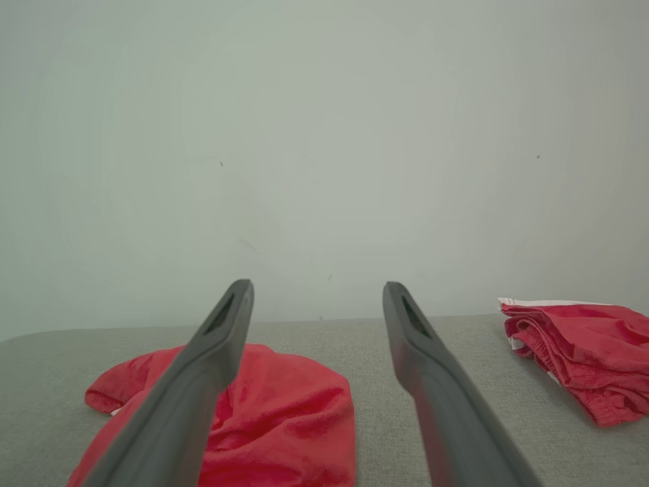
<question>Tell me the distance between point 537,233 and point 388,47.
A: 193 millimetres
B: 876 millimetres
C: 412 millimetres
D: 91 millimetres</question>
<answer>C: 412 millimetres</answer>
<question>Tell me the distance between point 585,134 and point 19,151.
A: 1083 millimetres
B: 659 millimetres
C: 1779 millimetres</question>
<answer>A: 1083 millimetres</answer>
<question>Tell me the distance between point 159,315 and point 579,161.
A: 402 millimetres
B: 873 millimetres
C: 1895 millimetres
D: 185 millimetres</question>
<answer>B: 873 millimetres</answer>
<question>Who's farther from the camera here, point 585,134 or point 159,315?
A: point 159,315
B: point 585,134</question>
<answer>A: point 159,315</answer>
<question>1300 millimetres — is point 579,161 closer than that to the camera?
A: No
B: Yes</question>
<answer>B: Yes</answer>
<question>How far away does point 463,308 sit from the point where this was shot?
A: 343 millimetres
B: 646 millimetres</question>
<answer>B: 646 millimetres</answer>
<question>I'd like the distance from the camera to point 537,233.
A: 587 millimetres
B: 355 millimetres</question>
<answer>A: 587 millimetres</answer>
